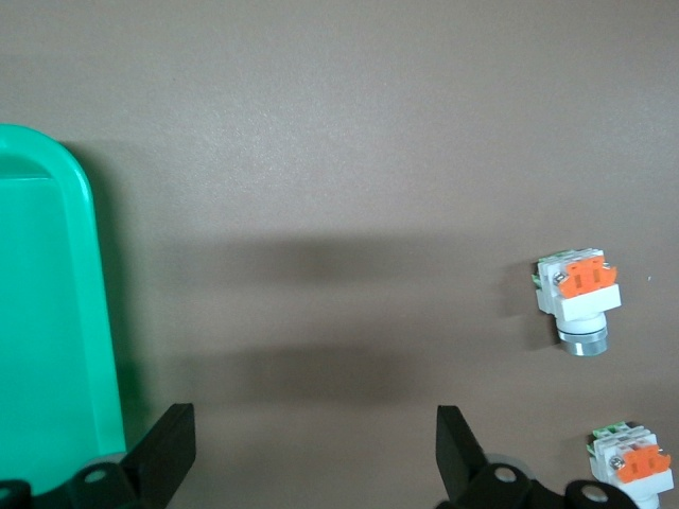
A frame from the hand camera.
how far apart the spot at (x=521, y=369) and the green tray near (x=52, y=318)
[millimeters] 294
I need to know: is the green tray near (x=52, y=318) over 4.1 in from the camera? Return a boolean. true
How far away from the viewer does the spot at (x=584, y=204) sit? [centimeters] 26.3
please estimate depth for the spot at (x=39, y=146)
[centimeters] 19.6
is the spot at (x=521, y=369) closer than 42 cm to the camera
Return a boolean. true
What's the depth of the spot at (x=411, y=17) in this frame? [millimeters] 237
